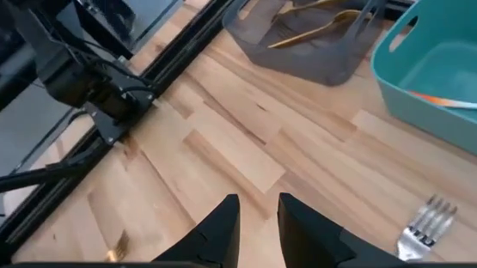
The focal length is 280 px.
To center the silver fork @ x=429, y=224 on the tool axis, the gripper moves 17.4 cm to the right and 9.8 cm down.
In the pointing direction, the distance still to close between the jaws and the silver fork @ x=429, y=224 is 12.8 cm.
